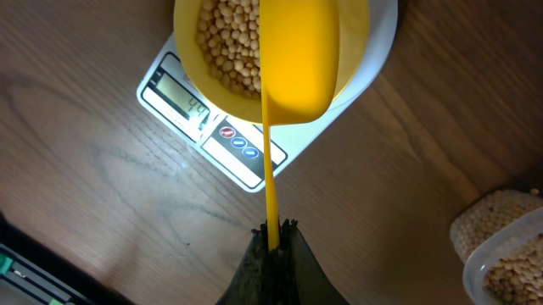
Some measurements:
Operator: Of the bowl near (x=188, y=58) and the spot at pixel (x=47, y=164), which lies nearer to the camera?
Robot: The bowl near (x=188, y=58) is closest.
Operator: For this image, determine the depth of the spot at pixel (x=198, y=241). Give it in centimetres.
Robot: Its depth is about 32.3 centimetres.
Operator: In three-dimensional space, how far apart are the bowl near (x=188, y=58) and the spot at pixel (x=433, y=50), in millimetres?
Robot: I get 205 millimetres.
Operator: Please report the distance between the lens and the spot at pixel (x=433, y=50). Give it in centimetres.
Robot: 23.7 centimetres from the camera.
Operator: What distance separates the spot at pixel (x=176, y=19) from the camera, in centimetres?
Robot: Estimated at 17.1 centimetres.
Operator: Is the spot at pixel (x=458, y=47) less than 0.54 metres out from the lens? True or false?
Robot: True.
